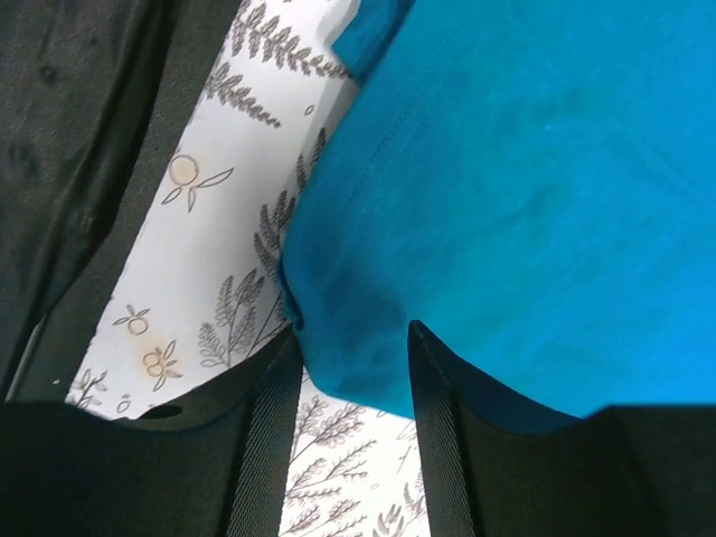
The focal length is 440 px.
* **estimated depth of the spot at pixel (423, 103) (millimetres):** 132
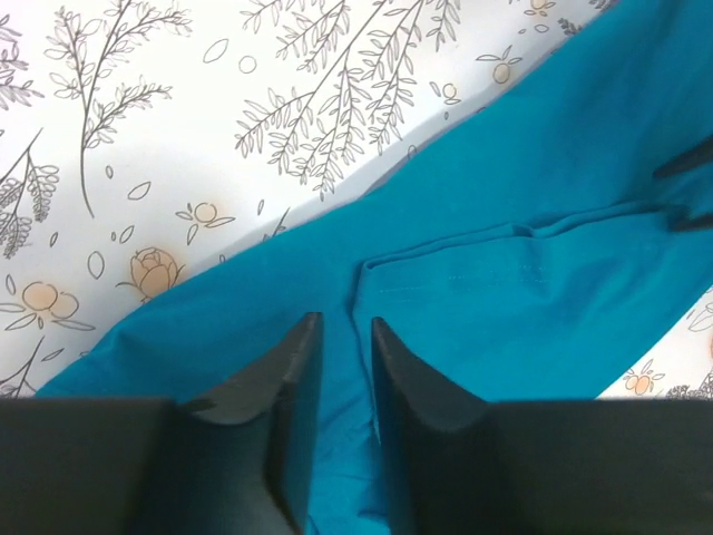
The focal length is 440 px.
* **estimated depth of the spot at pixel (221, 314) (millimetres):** 163
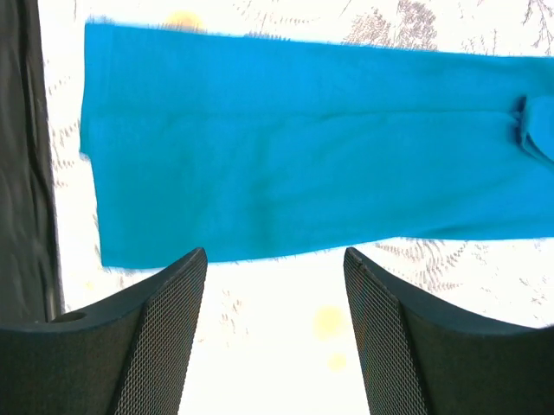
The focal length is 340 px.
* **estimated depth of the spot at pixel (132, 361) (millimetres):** 75
